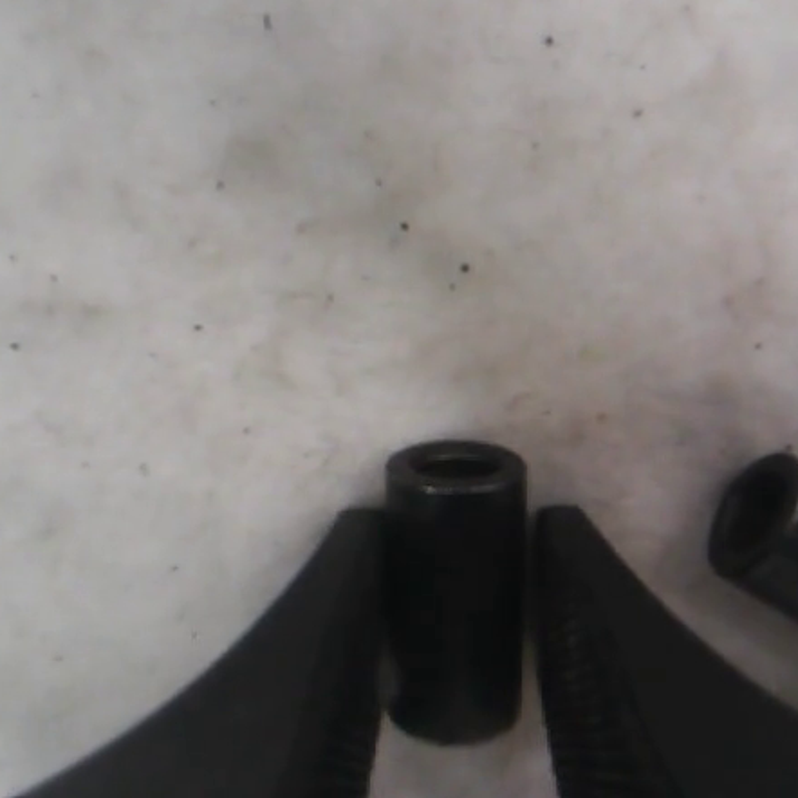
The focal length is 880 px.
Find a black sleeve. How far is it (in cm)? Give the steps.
Position in the image: (455, 589)
Endpoints: (455, 441), (455, 744)
Span in pixels = 744 - 441 = 303 px
Physical span ≈ 3.7 cm
Distance from the camera = focal length * physical span / span in pixels = 880 * 3.7 / 303 = 10.7 cm
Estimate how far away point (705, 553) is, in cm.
12.1
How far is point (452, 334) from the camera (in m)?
0.114
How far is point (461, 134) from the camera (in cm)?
10.9
